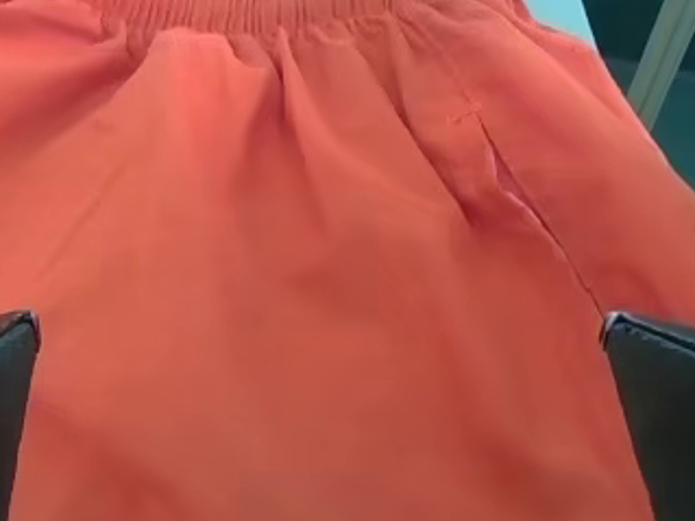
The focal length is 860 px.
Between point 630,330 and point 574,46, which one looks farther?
point 574,46

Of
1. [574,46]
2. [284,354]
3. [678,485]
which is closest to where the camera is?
[678,485]

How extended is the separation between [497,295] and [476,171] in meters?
0.032

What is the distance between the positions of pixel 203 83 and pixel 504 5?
3.26 inches

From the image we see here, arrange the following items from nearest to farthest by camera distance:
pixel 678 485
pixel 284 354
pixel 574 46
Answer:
1. pixel 678 485
2. pixel 284 354
3. pixel 574 46

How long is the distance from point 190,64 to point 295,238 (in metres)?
0.065

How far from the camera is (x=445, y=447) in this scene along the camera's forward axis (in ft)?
0.513

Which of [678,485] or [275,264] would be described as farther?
[275,264]

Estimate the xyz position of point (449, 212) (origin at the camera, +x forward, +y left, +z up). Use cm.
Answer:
(19.0, -2.1, 1.0)

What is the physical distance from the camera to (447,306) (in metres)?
0.174

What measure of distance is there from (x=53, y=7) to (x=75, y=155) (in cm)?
6.5

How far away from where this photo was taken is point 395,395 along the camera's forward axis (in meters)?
0.164

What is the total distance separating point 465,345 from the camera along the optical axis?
16.9 centimetres

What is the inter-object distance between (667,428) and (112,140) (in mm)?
148

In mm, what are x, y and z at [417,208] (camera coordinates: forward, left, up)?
(189, -14, 11)

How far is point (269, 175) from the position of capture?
20.2cm

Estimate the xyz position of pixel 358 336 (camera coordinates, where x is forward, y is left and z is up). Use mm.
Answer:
(172, -2, -15)

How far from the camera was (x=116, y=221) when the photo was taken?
18.4 cm

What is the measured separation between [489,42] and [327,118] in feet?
0.148

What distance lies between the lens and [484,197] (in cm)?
19.3

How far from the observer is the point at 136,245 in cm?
18.0

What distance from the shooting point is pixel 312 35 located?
0.237m

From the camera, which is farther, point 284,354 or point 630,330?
point 284,354
